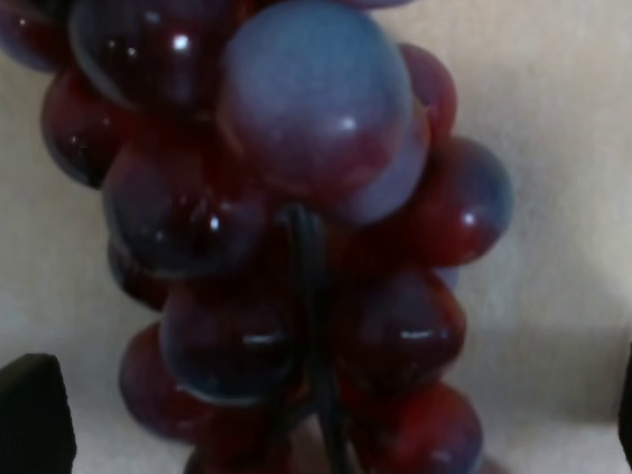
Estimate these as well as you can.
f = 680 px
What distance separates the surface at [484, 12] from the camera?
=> 114 mm
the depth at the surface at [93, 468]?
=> 137 mm
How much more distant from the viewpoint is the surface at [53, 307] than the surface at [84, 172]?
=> 38 mm
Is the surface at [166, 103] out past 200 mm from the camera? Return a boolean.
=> false
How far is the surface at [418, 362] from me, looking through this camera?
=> 89 mm
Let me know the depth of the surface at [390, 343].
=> 88 mm
